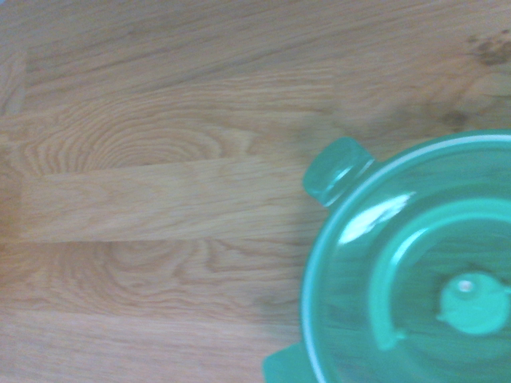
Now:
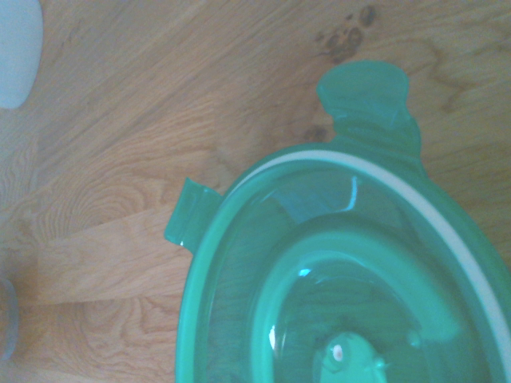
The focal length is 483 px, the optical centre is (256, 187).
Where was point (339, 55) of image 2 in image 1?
[491, 59]
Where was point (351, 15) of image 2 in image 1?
[507, 30]
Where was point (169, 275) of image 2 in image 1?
[256, 222]
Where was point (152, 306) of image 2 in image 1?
[229, 250]
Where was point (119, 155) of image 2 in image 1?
[182, 98]
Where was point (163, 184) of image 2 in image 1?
[252, 136]
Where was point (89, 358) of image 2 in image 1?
[120, 299]
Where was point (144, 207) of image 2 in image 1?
[220, 155]
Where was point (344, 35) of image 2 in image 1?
[498, 44]
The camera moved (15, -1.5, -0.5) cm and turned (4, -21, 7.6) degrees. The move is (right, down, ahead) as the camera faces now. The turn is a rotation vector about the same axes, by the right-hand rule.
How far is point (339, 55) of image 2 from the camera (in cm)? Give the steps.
Match in image 1: (491, 59)
Lens distortion: small
Without the rotation = (491, 59) rotated by (-4, 21, -7.6) degrees = (737, 10)
Parallax in x = 737 − 339 = 398 px
Pixels from centre = 737 − 256 = 481 px
Depth = (focal length × move right − pixels from centre × move ahead) / parallax = (483 × 15 − 481 × (-0.5)) / 398 = (7245 − (-240.5)) / 398 = 7485.5 / 398 = 18.8 cm
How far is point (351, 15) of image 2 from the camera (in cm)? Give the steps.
Match in image 1: (507, 30)
Lens distortion: small
Without the rotation = (507, 30) rotated by (-4, 21, -7.6) degrees = (755, -31)
Parallax in x = 755 − 351 = 404 px
Pixels from centre = 755 − 256 = 499 px
Depth = (focal length × move right − pixels from centre × move ahead) / parallax = (483 × 15 − 499 × (-0.5)) / 404 = (7245 − (-249.5)) / 404 = 7494.5 / 404 = 18.6 cm
